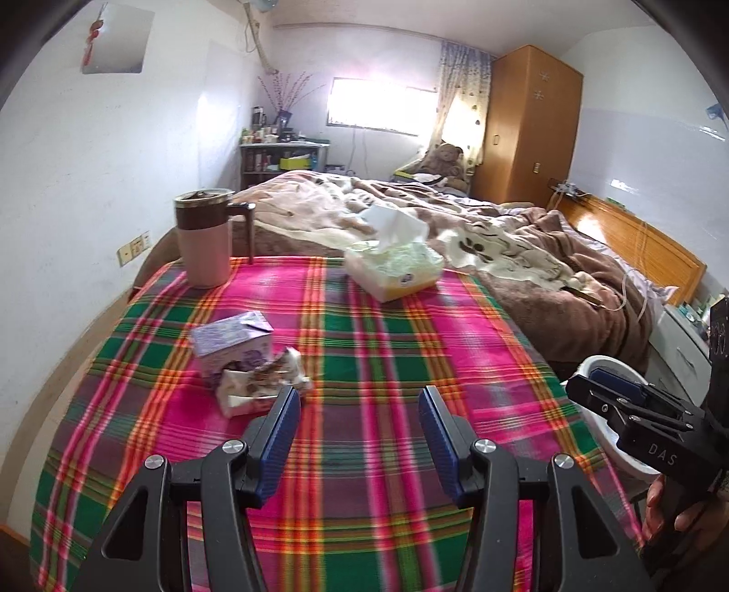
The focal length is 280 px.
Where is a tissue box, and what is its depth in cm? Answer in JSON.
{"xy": [398, 272], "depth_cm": 37.8}
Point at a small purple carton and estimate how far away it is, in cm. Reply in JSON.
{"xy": [236, 342], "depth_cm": 21.8}
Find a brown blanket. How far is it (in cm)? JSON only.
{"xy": [305, 212], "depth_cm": 81.8}
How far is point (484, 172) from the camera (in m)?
2.143
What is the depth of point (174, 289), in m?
0.349
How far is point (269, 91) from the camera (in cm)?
188.7
